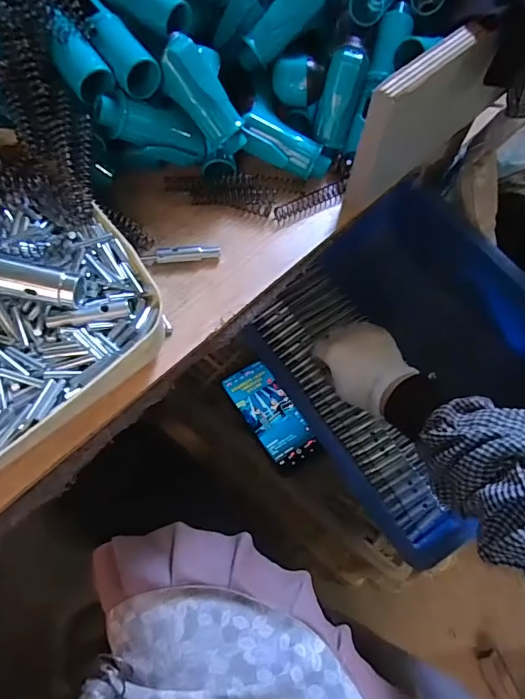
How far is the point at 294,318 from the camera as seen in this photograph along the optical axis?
61.8 cm

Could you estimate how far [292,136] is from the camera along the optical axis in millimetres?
398

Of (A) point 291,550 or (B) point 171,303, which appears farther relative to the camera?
(A) point 291,550

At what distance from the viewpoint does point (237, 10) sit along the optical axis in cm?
39.3

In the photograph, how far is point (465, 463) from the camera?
1.188 feet

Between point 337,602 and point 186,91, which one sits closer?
point 186,91

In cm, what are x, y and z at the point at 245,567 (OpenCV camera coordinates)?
(-1.6, 19.8, 42.2)

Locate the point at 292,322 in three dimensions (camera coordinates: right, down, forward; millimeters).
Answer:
(40, -36, 617)

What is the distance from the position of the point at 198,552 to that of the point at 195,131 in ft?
1.203

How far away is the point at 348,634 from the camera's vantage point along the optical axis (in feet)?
1.390

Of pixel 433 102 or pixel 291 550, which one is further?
pixel 291 550

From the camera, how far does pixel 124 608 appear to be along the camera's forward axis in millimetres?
432

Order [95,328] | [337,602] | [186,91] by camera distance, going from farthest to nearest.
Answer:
[337,602], [186,91], [95,328]

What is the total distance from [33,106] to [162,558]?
1.267 feet

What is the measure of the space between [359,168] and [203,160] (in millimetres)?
128

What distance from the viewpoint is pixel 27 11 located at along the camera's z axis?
308 millimetres

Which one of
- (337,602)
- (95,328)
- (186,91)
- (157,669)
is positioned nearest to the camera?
(95,328)

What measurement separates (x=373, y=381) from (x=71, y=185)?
331 millimetres

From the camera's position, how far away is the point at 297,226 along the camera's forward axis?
39.8 centimetres

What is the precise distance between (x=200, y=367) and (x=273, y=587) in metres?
0.351

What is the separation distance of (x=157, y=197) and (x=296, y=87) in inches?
6.15

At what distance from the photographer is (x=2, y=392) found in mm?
273

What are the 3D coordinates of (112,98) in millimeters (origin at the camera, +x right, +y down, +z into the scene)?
(-110, -185, 342)
